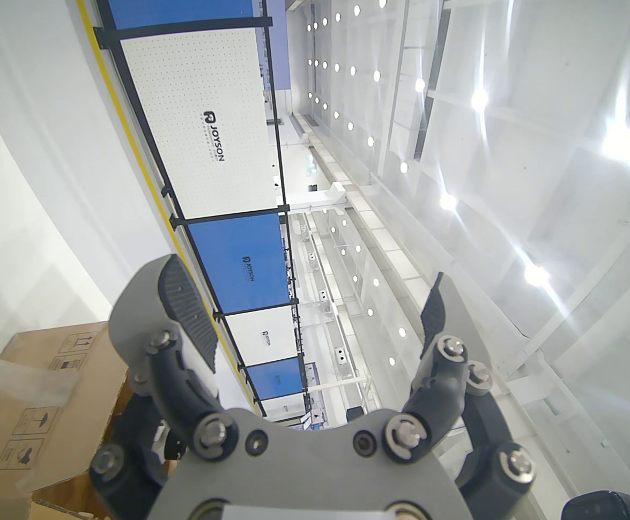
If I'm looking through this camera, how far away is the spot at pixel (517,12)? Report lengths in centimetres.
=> About 240.4 centimetres
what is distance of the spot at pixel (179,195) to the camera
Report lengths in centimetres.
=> About 246.3 centimetres
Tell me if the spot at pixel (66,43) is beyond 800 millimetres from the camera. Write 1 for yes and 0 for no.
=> 1
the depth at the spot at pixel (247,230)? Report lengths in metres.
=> About 2.856 metres
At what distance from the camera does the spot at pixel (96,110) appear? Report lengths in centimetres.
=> About 156.6 centimetres
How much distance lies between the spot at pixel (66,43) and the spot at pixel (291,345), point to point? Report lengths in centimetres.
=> About 424.7 centimetres
